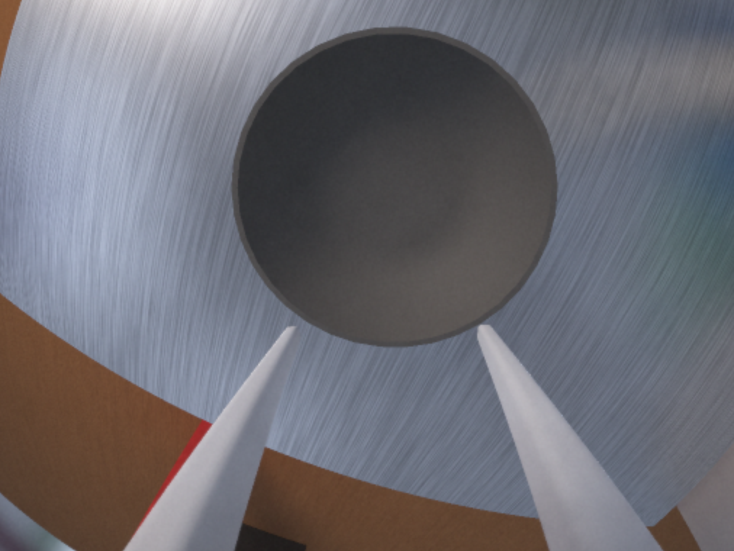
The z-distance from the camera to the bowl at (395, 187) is 17.8 centimeters.
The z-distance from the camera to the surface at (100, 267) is 21.5 centimeters.
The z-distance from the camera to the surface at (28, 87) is 17.4 centimeters.
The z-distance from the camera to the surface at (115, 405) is 142.8 centimeters.
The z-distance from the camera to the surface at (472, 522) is 147.5 centimeters.
